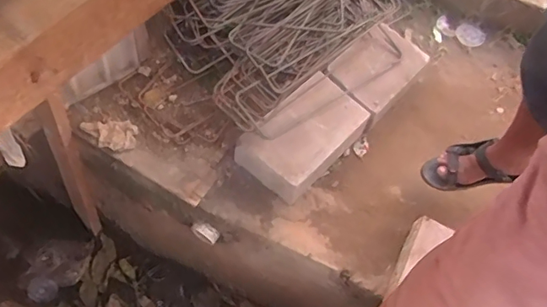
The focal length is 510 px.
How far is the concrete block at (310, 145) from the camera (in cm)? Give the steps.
Opposite edges: (343, 91), (257, 179)
True size ≈ 33.1 cm
Apparent size = √((343 − 257)² + (179 − 91)²) = 123 px
Depth = focal length × true size ÷ apparent size = 510 × 33.1 ÷ 123 = 137.2 cm
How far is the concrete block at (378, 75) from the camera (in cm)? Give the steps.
Opposite edges: (340, 88), (408, 30)
True size ≈ 26.0 cm
Apparent size = √((408 − 340)² + (88 − 30)²) = 89 px
Depth = focal length × true size ÷ apparent size = 510 × 26.0 ÷ 89 = 149.0 cm
